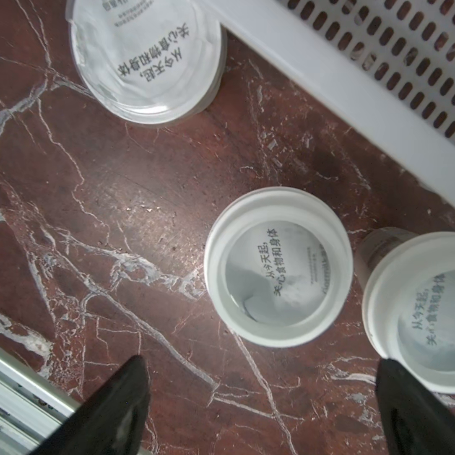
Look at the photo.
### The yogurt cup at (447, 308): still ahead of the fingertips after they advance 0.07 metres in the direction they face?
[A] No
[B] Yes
A

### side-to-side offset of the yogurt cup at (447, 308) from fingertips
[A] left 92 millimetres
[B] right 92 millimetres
B

